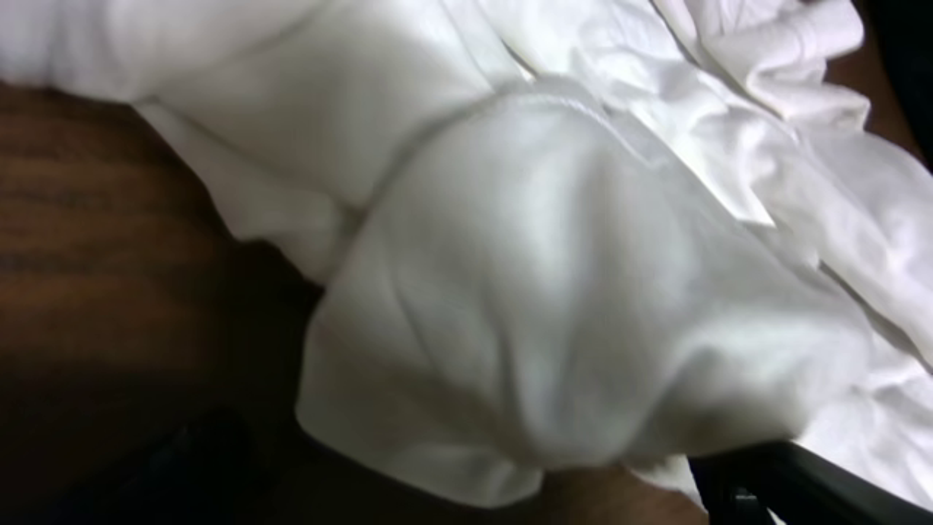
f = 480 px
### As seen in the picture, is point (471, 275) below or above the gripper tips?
Above.

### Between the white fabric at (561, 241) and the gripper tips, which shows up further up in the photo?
The white fabric at (561, 241).

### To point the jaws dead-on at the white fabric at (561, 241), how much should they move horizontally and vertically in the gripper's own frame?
0.7in to the right, 1.5in up.

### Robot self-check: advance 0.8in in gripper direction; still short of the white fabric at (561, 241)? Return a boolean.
False

